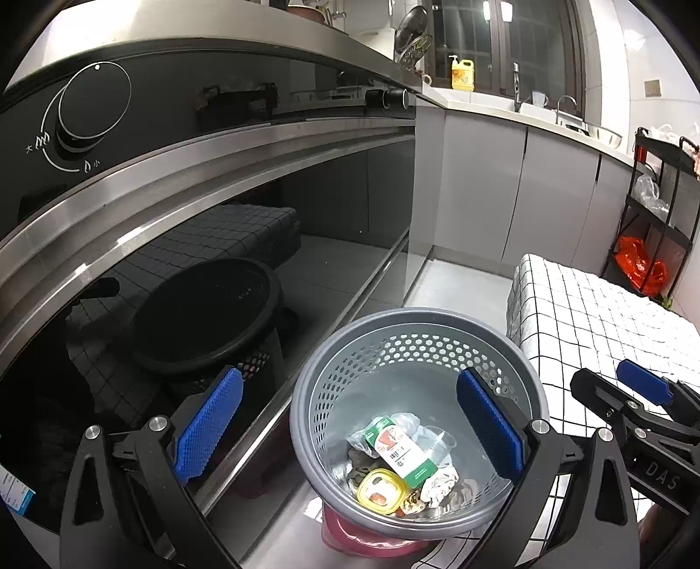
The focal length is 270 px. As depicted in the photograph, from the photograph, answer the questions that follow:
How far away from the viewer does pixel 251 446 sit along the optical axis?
280 millimetres

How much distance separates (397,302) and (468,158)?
0.70 meters

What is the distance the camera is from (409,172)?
0.60 m

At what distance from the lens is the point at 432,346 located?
13.86 inches

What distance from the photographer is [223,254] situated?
207mm

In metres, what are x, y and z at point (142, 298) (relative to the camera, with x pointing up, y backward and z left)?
(-0.004, -0.146, 0.145)

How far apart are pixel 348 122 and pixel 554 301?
1.429 ft

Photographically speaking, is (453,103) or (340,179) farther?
(453,103)

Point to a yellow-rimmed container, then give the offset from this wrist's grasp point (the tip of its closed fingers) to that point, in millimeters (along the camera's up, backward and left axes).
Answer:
[382, 486], offset (-279, -221, -52)

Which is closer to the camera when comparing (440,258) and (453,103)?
(453,103)

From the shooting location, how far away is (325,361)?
0.29 meters

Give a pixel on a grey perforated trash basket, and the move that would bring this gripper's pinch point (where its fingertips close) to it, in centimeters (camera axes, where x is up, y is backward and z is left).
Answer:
[516, 372], offset (-5.7, -12.8, -19.3)

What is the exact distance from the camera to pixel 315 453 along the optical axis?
200mm

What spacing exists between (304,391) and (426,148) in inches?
29.74

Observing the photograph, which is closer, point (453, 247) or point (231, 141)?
point (231, 141)

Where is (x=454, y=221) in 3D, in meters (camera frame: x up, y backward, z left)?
(0.330, -1.139, -0.477)

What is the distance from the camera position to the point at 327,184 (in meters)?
0.31

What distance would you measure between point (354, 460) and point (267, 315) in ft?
0.94

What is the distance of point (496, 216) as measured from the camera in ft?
3.37
